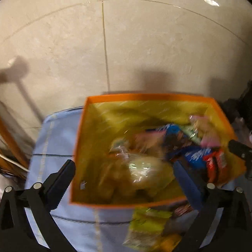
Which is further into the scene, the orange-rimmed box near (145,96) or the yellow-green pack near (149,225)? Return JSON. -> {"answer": "orange-rimmed box"}
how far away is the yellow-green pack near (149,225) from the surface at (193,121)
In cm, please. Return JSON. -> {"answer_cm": 26.9}
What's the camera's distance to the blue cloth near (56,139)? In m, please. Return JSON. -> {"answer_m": 0.300}
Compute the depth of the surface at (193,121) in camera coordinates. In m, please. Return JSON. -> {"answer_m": 0.283}
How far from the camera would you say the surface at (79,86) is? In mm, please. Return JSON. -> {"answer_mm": 295}
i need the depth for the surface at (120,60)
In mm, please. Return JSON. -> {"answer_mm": 255}
